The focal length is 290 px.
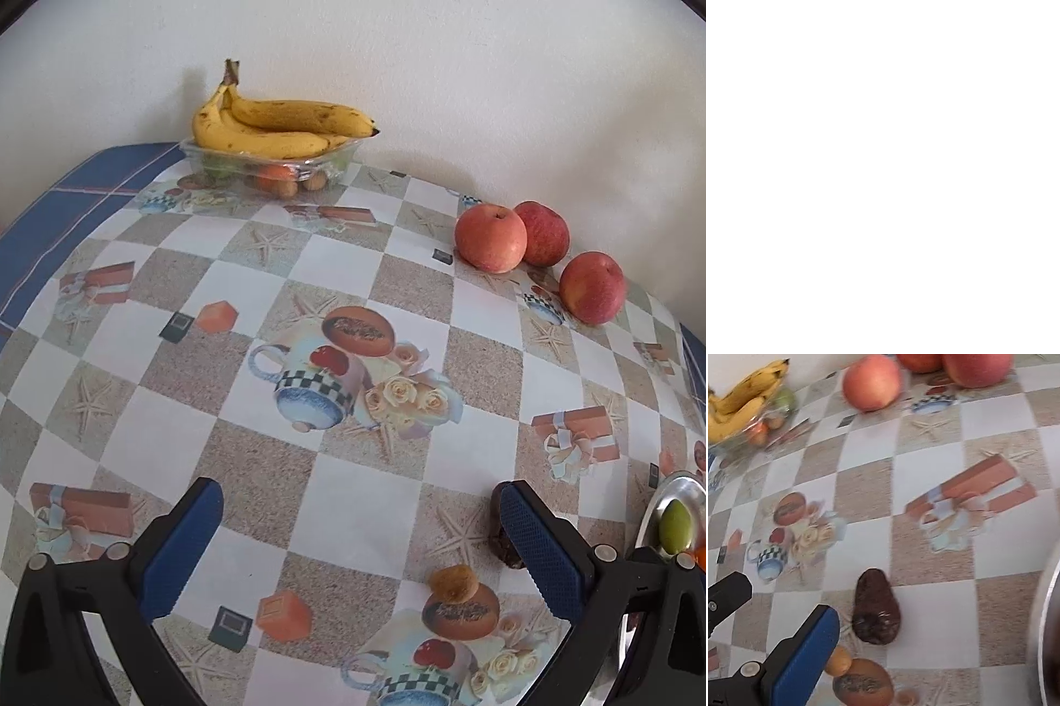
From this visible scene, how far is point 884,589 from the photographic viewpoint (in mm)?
198

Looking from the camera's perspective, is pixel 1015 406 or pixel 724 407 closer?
pixel 1015 406

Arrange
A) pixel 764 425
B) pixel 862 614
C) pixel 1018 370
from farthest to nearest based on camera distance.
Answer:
pixel 764 425, pixel 1018 370, pixel 862 614

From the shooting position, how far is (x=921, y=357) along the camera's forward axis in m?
0.307

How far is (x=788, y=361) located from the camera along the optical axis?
411mm

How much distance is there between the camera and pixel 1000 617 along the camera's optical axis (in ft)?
0.567

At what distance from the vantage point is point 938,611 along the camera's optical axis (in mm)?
195

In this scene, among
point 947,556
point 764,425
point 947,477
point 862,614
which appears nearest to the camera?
point 862,614

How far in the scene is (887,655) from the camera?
0.198 metres

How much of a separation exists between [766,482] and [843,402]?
0.511 ft

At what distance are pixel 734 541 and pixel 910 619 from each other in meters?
0.275

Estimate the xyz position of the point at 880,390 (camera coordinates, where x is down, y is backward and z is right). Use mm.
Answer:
(-156, -304, -10)

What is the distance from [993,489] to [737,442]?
15.93 inches

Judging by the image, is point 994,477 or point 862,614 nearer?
point 862,614

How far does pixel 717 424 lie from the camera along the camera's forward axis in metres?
0.443

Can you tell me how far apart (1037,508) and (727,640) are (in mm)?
346

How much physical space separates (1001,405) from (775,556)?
0.920 ft

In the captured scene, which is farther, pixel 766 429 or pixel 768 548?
pixel 766 429

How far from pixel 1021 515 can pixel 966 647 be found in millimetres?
102

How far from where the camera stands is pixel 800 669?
0.082 meters

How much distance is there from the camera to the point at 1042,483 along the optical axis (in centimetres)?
19.3

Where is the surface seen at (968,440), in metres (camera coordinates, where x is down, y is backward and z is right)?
(-0.080, -0.241, 0.073)

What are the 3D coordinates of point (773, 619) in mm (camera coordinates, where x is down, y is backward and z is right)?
(86, -265, -113)
